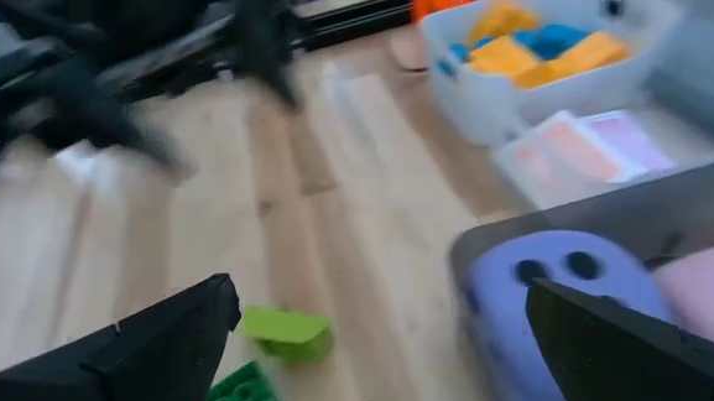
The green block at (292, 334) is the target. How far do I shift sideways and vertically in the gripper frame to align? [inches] The in-plane displacement from the gripper axis to the green block at (292, 334) amounts to 1.7 inches left and 4.0 inches down.
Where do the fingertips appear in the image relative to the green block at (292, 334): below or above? In the image, the fingertips are above the green block at (292, 334).
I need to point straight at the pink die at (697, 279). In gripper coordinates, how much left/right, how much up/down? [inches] In the gripper's frame, pointing the fingers straight at the pink die at (697, 279) calls for a shift of 6.1 inches right and 1.3 inches down.
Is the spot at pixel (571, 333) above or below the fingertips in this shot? The spot at pixel (571, 333) appears below the fingertips in the shot.
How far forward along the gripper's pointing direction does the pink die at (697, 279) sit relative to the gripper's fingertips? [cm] Moving straight along its axis, the tool tip reaches the level of the pink die at (697, 279) after 7.1 centimeters.
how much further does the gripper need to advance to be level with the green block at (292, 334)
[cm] The along-axis distance from the fingertips to the green block at (292, 334) works out to 12.2 centimeters.
